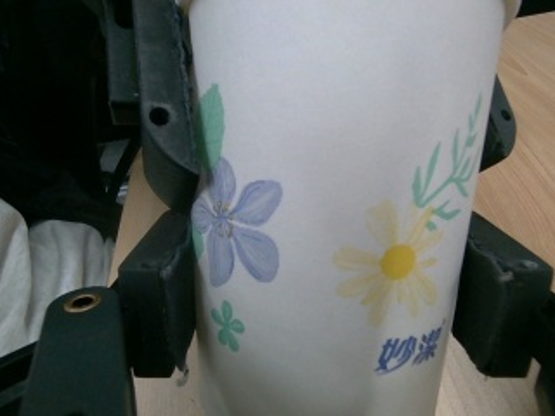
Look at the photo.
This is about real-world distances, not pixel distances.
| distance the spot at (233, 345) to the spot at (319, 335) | 0.017 metres. |
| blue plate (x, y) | Not visible. |
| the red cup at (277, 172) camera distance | Not found. |
